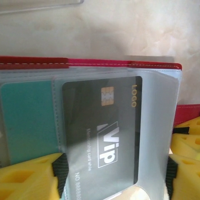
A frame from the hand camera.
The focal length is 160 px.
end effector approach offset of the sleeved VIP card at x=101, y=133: 0.6 in
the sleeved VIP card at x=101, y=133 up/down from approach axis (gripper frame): up by 0.4 in
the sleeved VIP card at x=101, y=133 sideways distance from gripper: left by 0.3 in
